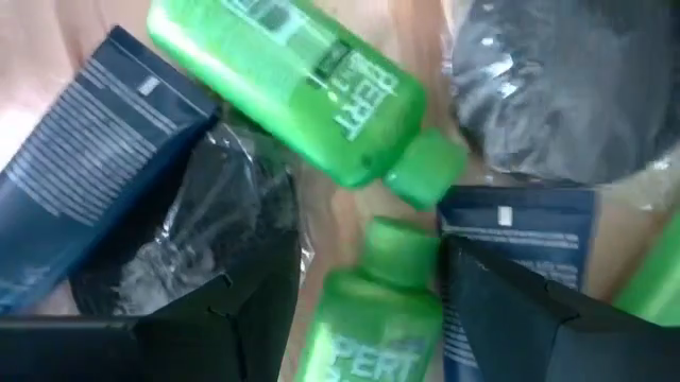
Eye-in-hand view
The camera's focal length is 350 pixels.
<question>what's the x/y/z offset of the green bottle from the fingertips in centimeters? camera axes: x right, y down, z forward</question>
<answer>(-0.2, 1.5, -1.6)</answer>
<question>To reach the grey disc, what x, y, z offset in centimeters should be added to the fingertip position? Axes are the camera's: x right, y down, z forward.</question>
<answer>(5.4, -4.8, -1.0)</answer>
